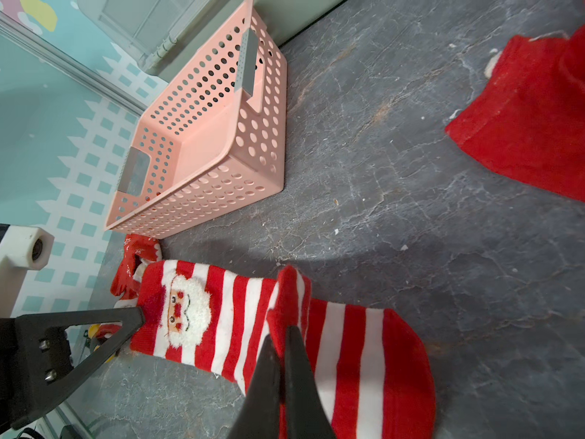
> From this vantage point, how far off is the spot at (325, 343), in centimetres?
14.9 cm
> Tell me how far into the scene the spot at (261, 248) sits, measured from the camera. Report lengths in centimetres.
25.7 cm
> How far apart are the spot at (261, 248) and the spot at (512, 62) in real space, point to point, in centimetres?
22.8 cm
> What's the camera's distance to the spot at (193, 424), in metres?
0.239 m
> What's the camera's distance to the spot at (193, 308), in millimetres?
214 mm
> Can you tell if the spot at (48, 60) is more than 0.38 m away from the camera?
yes
